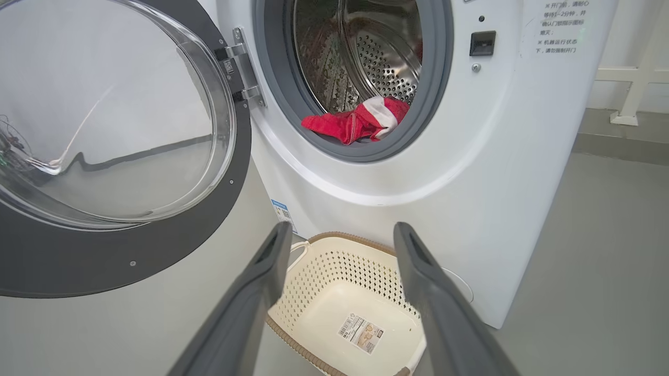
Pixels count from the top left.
the pale wall at (609, 96) z distance from camera: 34.1 in
which farther the spot at (558, 81) or the spot at (316, 28): the spot at (316, 28)
true distance the spot at (612, 142) to the pale wall at (609, 96): 9.1 in
